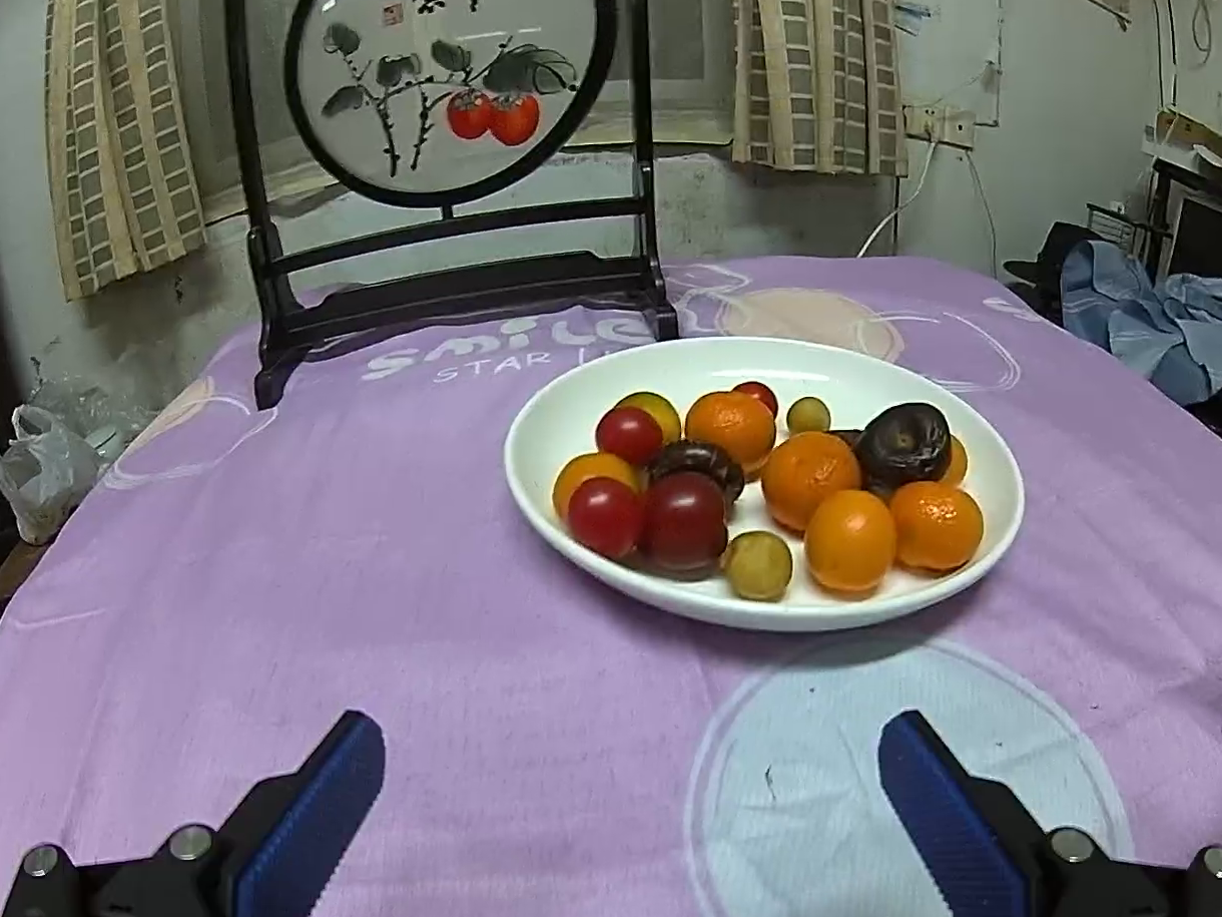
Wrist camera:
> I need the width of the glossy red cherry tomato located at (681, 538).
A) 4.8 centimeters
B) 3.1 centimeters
B
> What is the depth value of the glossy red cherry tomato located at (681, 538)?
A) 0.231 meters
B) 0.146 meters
A
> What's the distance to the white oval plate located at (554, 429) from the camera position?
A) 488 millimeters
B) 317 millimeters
B
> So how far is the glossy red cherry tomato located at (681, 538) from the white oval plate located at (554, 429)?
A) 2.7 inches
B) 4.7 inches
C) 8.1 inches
B
